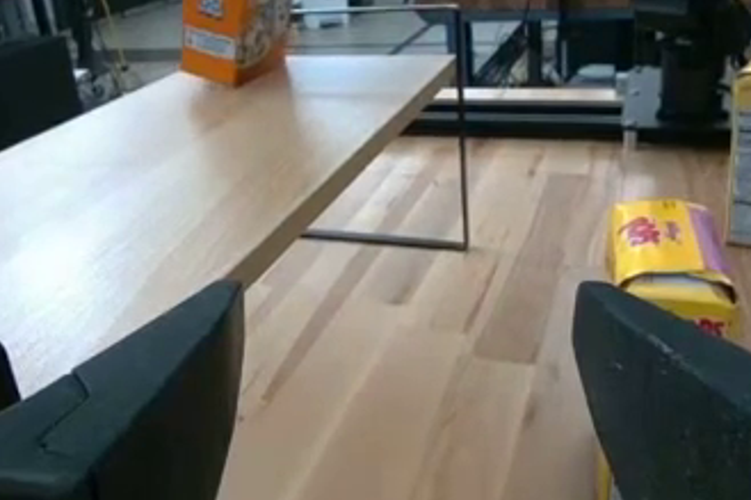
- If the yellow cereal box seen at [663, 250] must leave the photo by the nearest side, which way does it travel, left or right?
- Right
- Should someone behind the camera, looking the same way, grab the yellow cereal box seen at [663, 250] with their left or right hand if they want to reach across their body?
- Left
